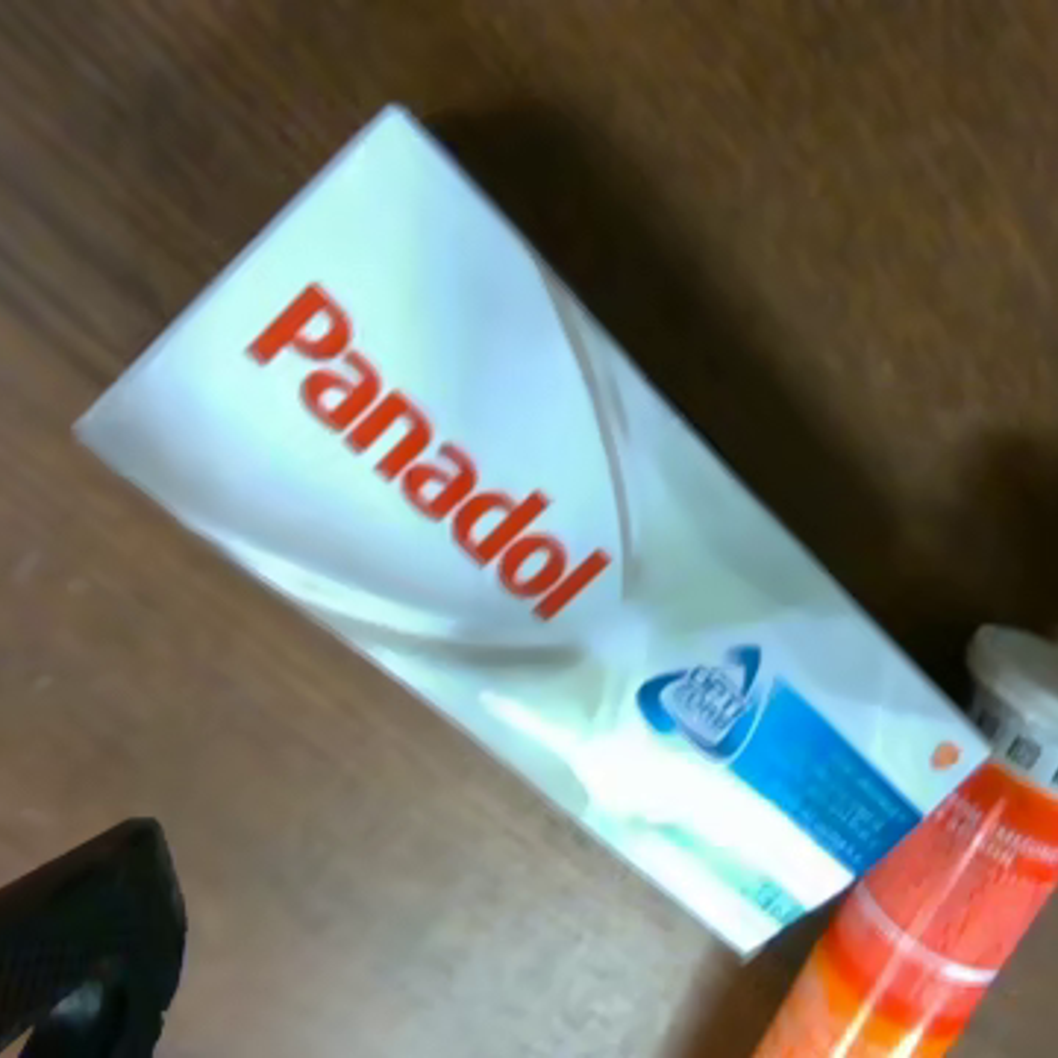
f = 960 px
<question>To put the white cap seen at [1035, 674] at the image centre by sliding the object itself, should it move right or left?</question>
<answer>left</answer>
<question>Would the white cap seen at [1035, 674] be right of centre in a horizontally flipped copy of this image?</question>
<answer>no</answer>
